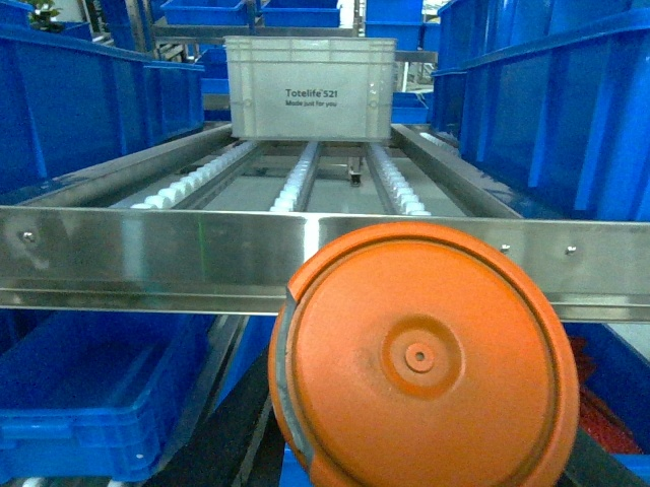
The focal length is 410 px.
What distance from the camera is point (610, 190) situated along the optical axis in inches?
13.46

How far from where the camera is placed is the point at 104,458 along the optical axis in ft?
2.16

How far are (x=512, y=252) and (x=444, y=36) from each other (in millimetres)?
931

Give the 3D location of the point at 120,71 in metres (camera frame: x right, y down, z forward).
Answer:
(-0.339, -0.290, 0.649)

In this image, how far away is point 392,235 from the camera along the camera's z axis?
0.219 feet

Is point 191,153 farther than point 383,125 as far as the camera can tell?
No

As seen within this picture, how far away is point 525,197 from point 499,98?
211mm

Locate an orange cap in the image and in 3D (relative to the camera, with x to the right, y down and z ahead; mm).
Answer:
(420, 361), at (14, 17, 64)

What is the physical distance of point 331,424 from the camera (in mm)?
63

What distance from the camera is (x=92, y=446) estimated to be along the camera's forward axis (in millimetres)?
650

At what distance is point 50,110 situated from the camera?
0.49m

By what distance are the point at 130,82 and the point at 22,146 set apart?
296 millimetres

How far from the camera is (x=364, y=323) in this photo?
0.07 metres

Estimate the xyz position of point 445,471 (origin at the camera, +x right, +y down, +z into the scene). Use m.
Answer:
(0.017, 0.033, 0.061)

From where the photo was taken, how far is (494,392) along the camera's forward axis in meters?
0.06

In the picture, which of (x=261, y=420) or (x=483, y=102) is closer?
(x=261, y=420)

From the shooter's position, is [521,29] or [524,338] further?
[521,29]
